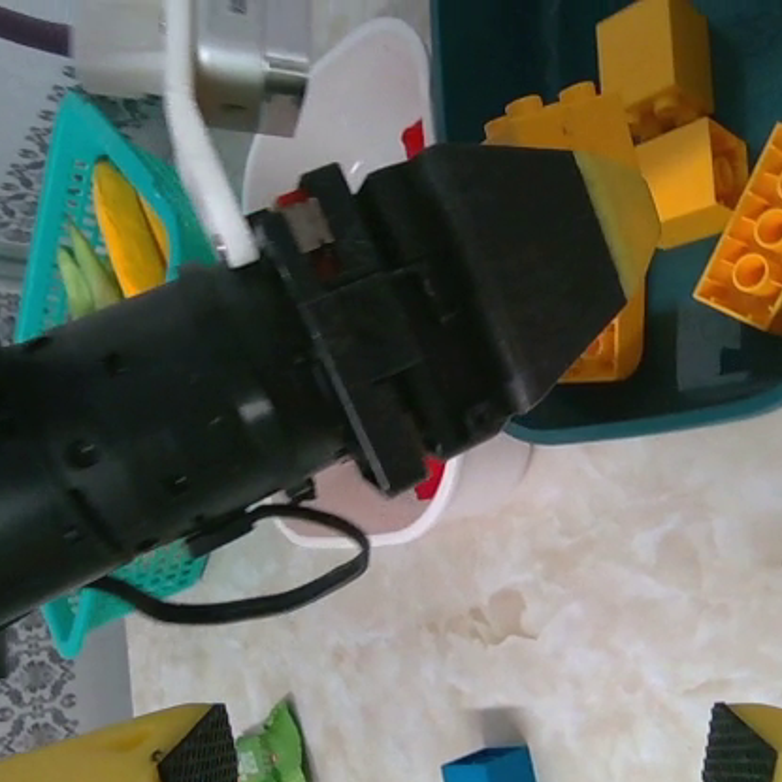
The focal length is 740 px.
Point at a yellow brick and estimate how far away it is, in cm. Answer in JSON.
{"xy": [652, 46], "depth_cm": 27.3}
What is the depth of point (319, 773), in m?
0.49
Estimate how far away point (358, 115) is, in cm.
40.8
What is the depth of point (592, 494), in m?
0.34
